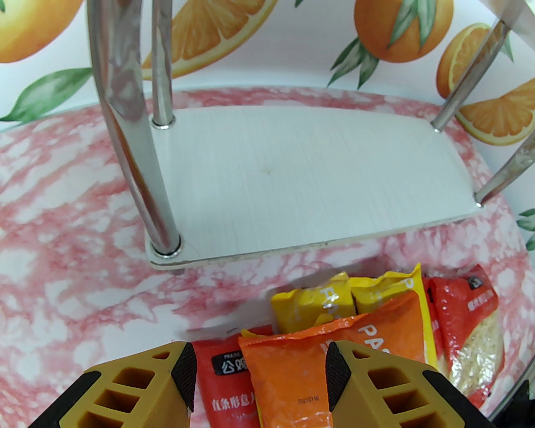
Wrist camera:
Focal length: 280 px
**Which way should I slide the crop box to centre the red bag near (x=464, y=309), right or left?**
Right

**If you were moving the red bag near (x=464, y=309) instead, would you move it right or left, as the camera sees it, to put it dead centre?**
Left

